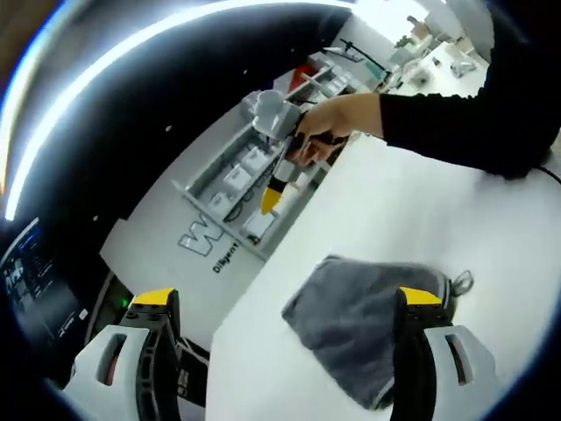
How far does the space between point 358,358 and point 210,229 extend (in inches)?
107.99

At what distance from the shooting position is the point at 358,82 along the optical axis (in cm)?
378.8

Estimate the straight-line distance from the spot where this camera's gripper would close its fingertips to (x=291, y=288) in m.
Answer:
0.477

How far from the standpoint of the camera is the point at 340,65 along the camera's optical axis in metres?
4.155

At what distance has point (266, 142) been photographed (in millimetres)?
3147

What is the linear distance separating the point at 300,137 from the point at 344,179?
652 mm

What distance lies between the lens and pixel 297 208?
10.075 ft

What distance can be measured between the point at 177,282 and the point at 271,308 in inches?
92.29

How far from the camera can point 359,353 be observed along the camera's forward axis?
0.552ft

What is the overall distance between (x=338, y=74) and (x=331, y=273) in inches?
199.42

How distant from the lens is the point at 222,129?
3027 mm

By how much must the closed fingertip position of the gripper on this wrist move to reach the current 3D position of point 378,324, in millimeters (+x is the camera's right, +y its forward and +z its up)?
(124, 59, -95)

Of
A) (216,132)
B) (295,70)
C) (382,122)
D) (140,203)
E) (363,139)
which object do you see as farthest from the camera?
(295,70)

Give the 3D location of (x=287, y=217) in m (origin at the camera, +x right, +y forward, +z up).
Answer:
(0.070, 2.983, -0.123)

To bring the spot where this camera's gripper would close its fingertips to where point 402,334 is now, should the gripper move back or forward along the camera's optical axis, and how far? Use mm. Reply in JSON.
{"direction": "back", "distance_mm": 64}

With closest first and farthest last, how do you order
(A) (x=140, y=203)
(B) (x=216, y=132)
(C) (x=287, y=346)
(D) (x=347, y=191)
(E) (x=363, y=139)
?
(C) (x=287, y=346) < (D) (x=347, y=191) < (E) (x=363, y=139) < (A) (x=140, y=203) < (B) (x=216, y=132)

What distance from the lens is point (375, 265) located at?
0.281 metres

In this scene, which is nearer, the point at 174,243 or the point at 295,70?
the point at 174,243

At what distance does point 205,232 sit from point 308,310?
2.572 metres

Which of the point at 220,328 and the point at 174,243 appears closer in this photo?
the point at 220,328

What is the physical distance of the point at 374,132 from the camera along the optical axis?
0.753 feet

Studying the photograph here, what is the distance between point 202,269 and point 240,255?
2.054 ft

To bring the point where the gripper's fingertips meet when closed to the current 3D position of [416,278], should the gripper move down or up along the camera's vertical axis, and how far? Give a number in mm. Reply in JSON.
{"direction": "down", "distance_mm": 37}

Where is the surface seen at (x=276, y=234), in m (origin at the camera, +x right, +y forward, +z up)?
(-0.109, 2.868, -0.376)

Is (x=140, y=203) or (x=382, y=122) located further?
(x=140, y=203)

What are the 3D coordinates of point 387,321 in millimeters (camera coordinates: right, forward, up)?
(129, 176, -139)

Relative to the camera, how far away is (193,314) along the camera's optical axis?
2.154 metres
